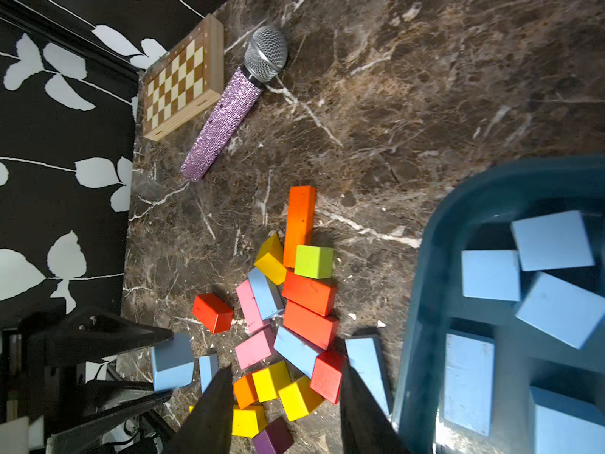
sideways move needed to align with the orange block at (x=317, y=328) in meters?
Right: 0.035 metres.

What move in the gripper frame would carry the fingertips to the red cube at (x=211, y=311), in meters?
Left: 0.102 metres, then down: 0.164 metres, then forward: 0.212 metres.

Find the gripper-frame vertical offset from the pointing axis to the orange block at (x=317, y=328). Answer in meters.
Down: 0.114 metres.

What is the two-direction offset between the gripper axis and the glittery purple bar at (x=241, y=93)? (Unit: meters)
Left: 0.058 metres, then up: 0.092 metres.

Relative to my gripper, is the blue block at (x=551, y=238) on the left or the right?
Right.

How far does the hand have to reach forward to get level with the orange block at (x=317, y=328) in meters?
Around 0.135 metres.

